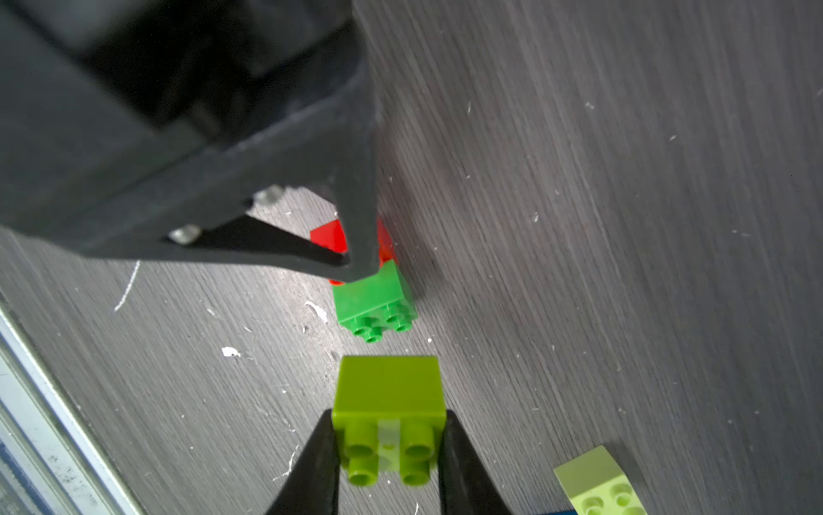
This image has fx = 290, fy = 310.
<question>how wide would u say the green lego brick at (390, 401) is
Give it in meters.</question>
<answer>0.031 m</answer>
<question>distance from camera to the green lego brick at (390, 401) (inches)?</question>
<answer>3.2 in</answer>
